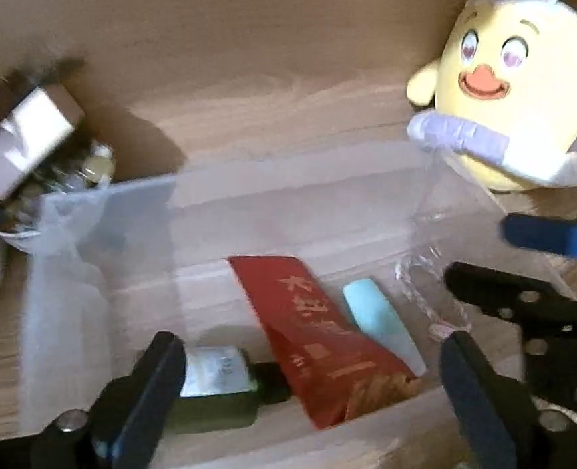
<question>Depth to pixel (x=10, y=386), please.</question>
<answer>approx. 203 mm</answer>
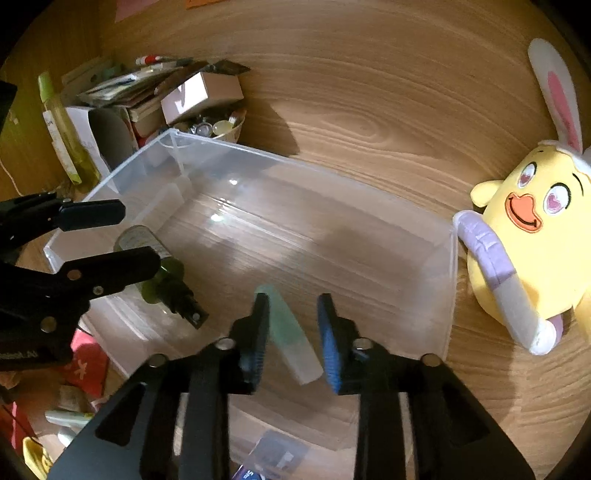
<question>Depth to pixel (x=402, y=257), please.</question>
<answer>approx. 164 mm</answer>
